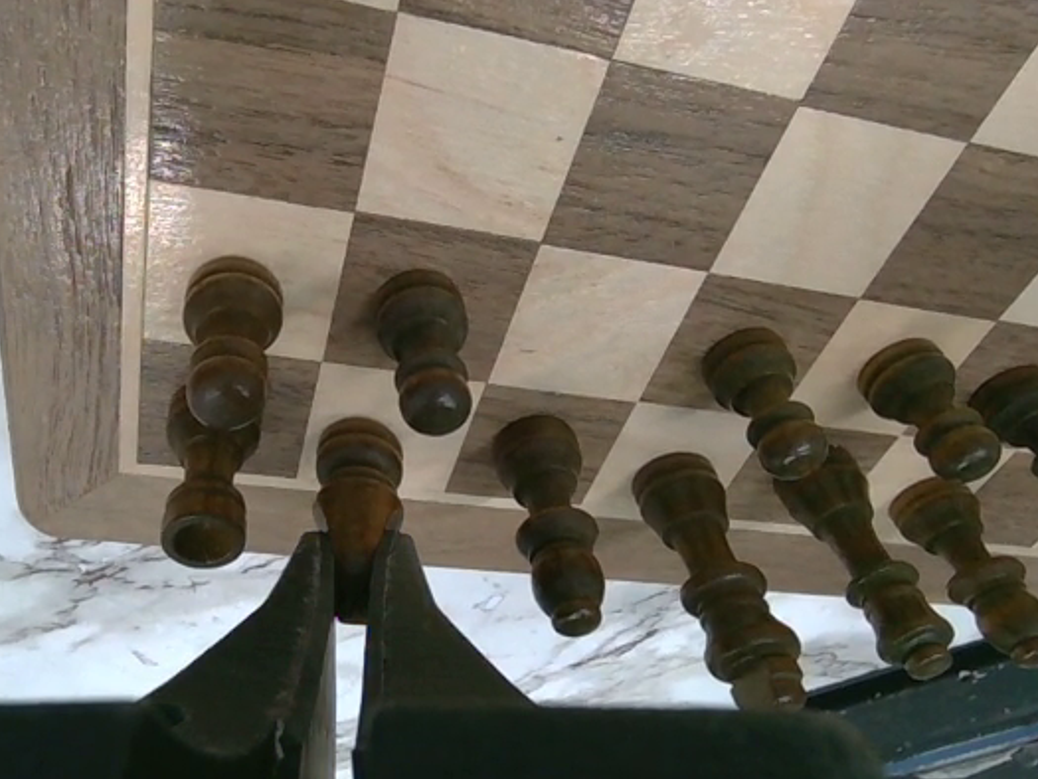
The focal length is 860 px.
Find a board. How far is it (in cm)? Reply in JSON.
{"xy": [853, 153], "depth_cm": 13.2}
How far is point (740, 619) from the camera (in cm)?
15.1
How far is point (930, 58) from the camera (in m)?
0.12
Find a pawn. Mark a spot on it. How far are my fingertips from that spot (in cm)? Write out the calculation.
Where the fingertips would meet: pixel (361, 550), depth ≈ 14.9 cm
Pawn: pixel (538, 451), depth ≈ 16.1 cm
Ahead = object depth - fingertip depth = 16.1 - 14.9 = 1.2 cm
Right of the fingertips ≈ 3.3 cm
Down from the fingertips ≈ -1.7 cm
Total distance = sqrt(ahead^2 + right^2 + down^2) = sqrt(1.2^2 + 3.3^2 + (-1.7)^2) = 3.9 cm
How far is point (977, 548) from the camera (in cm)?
17.9
